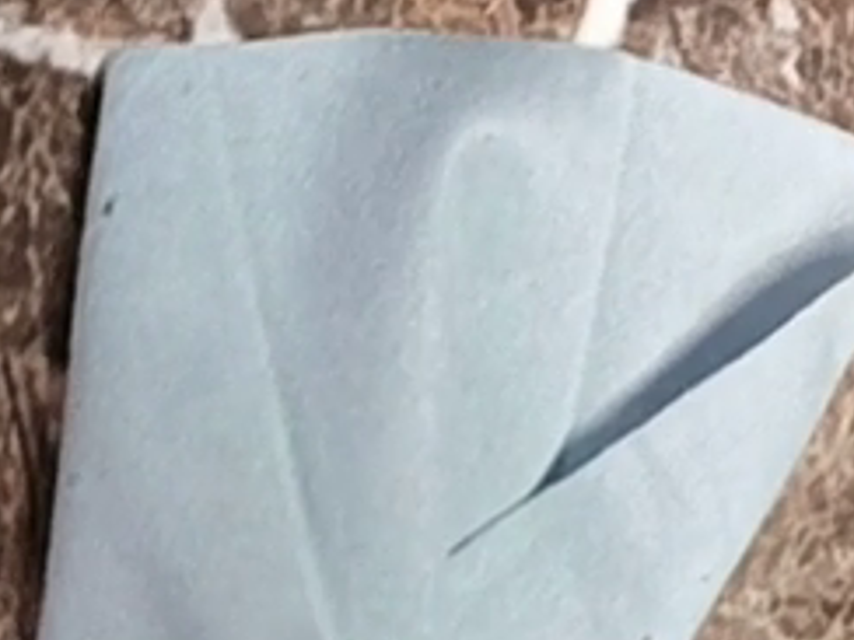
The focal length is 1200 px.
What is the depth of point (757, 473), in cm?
13.8
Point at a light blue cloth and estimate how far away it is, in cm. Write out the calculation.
Position in the image: (467, 522)
Endpoints: (80, 259), (695, 629)
Apparent span = sqrt((695 - 80)**2 + (629 - 259)**2) = 718 px
Physical span ~ 8.2 cm
Distance from the camera = focal length * physical span / apparent span = 1200 * 8.2 / 718 = 13.7 cm
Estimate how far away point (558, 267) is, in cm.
13.2
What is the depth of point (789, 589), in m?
0.144
